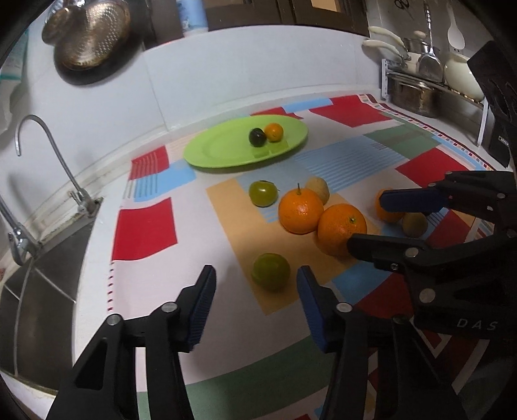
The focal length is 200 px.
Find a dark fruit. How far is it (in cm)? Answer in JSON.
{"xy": [257, 136], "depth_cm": 29.0}
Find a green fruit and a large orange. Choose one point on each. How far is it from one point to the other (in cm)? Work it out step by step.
Green fruit: pixel (270, 271), depth ≈ 12.9 cm
Large orange: pixel (340, 227), depth ≈ 13.2 cm
Difference in the image plane ≈ 5.8 cm
Depth difference = 13.2 − 12.9 = 0.3 cm
Straight-line distance = √(difference in the image plane² + depth difference²) = √(5.8² + 0.3²) = 5.8 cm
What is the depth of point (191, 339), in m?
0.07
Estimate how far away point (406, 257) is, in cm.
7.3
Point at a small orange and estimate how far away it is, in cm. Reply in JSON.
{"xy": [274, 131], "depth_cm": 29.2}
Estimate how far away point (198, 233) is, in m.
0.20
